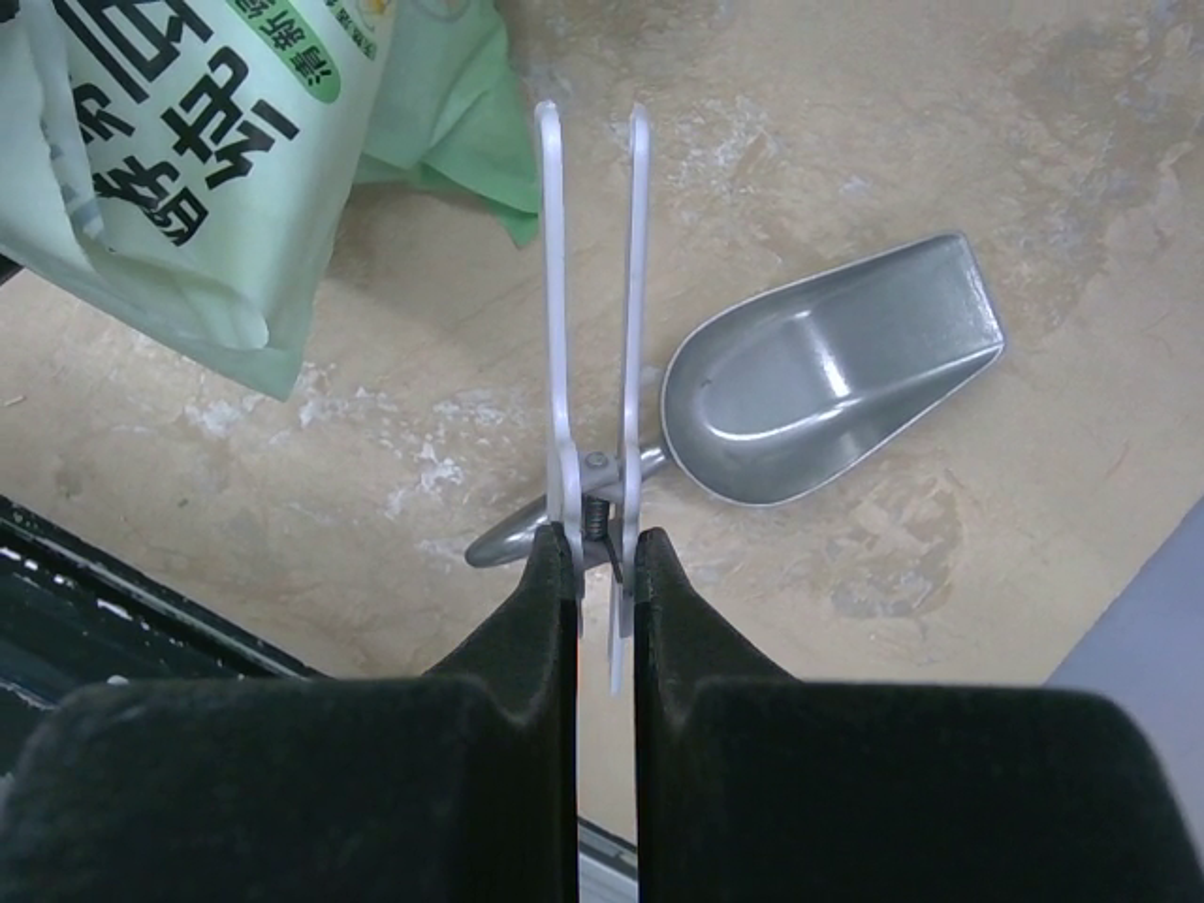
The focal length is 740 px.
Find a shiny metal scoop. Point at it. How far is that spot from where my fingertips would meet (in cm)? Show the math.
Where the fingertips would meet: at (608, 540), depth ≈ 15.0 cm
Shiny metal scoop: at (828, 396), depth ≈ 32.3 cm
Forward = object depth - fingertip depth = 32.3 - 15.0 = 17.3 cm
Right of the fingertips ≈ 9.5 cm
Down from the fingertips ≈ -4.4 cm
Total distance = √(forward² + right² + down²) = √(17.3² + 9.5² + (-4.4)²) = 20.2 cm
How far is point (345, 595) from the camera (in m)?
0.352
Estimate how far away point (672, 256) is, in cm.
31.4
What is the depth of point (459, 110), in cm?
26.5
